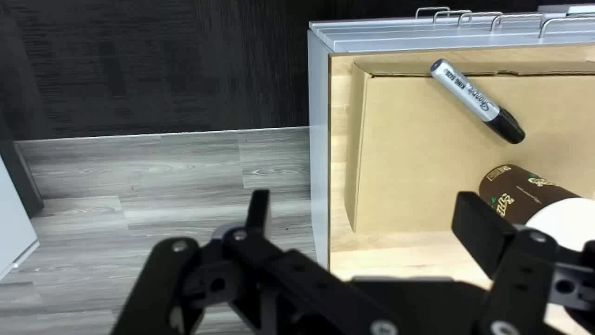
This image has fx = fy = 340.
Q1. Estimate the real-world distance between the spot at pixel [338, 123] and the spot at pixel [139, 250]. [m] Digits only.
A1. 1.47

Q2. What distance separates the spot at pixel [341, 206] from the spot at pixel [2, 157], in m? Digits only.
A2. 1.46

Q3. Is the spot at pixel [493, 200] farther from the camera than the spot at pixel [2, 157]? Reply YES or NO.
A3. NO

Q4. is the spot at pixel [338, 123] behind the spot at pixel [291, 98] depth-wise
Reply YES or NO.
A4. NO

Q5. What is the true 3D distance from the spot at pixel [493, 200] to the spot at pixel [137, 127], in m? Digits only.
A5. 1.30

